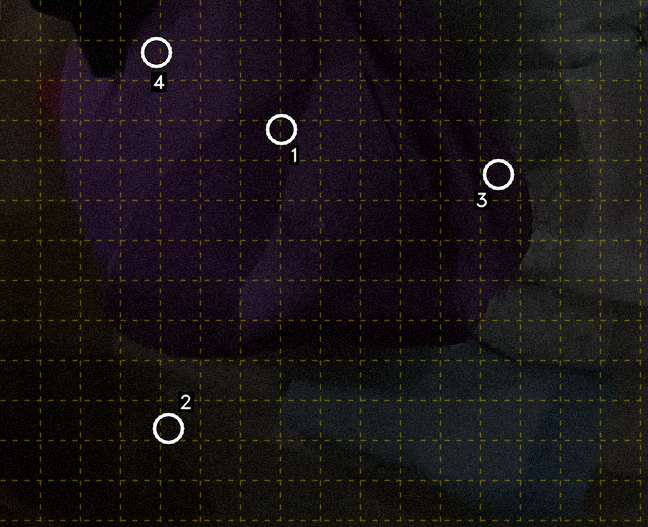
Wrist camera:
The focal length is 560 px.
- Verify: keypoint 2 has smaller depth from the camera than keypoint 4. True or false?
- False
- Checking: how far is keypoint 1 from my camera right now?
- 9.1 centimeters or so.
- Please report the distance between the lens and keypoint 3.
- That's 9.2 centimeters.
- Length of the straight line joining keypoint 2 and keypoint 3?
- Approximately 20.4 centimeters.
